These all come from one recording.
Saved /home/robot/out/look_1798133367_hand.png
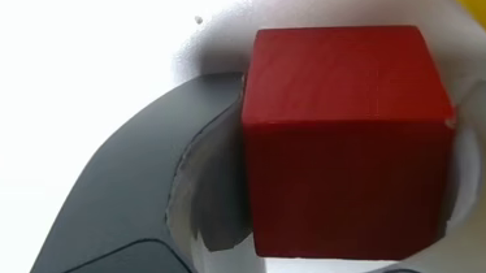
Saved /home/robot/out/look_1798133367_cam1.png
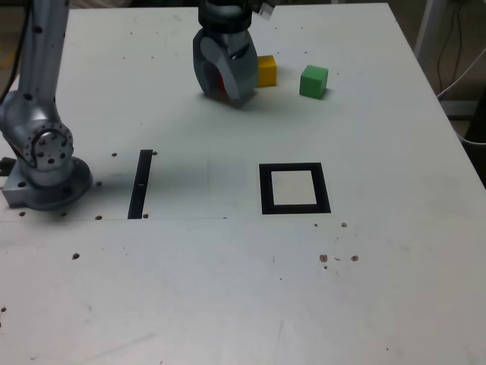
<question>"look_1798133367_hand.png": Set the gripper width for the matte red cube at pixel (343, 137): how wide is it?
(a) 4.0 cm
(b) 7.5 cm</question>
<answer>a</answer>
